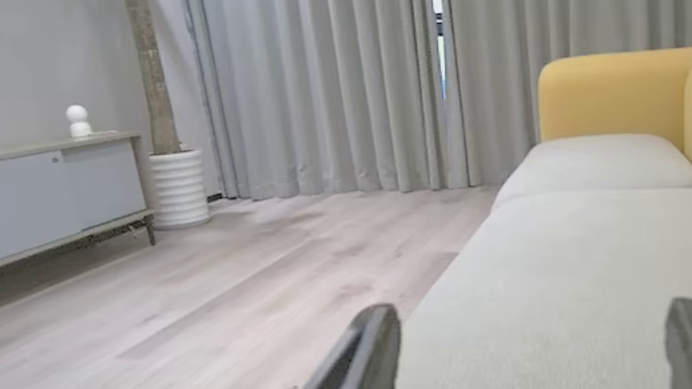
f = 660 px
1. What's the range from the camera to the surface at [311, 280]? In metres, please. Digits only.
2.29
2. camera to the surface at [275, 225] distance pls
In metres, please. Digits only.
3.30
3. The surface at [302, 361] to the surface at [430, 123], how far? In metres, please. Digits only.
2.27
